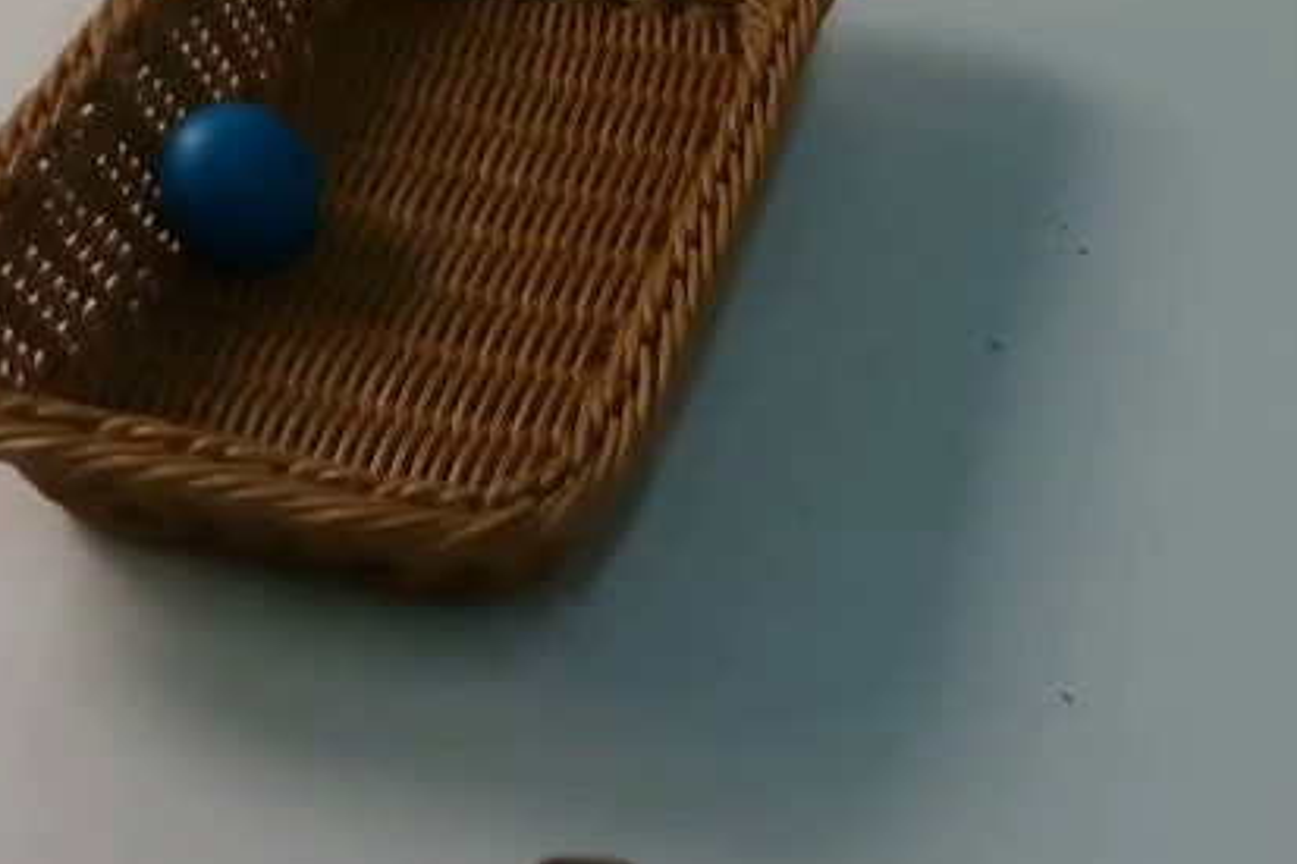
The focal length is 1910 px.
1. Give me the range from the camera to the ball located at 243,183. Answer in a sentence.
It's roughly 50.8 cm from the lens.
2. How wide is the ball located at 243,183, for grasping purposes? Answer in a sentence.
That'd be about 4.1 cm.
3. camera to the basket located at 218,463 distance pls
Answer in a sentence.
It's 41.7 cm away.
